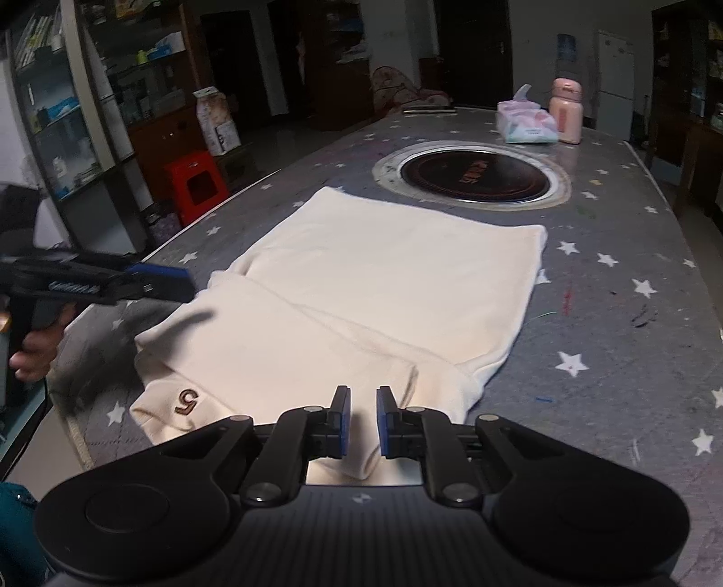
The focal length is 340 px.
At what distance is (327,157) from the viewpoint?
1.959 ft

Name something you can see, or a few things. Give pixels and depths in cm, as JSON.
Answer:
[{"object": "red stool", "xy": [194, 181], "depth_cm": 176.7}]

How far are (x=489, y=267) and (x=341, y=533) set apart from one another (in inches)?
10.65

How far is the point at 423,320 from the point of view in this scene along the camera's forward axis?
24.6 centimetres

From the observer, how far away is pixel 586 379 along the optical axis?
0.628 ft

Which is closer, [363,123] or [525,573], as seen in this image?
[525,573]

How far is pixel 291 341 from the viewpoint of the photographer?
23.2 cm

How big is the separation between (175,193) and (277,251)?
5.927ft

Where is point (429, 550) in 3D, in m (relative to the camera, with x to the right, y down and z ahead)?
(0.010, 0.036, 0.041)

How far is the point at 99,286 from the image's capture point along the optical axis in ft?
0.531

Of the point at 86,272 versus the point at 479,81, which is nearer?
the point at 86,272

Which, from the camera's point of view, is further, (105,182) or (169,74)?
(169,74)

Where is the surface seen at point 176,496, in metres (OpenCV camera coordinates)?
(-0.034, 0.034, 0.049)

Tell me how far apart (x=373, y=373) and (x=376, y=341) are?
0.084 ft

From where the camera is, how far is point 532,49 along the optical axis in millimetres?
2963

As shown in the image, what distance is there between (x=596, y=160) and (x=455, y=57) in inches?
174.71

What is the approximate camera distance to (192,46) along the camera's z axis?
1.587 metres

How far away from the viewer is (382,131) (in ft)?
2.335
